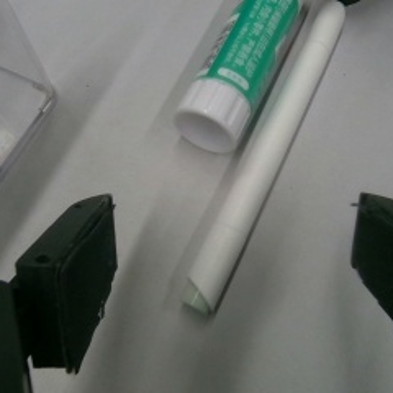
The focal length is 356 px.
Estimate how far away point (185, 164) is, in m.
0.14
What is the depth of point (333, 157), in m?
0.14
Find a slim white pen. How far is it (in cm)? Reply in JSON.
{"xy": [267, 164], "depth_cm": 13.2}
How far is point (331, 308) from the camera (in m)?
0.12
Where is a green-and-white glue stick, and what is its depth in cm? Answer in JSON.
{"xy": [246, 61], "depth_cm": 12.8}
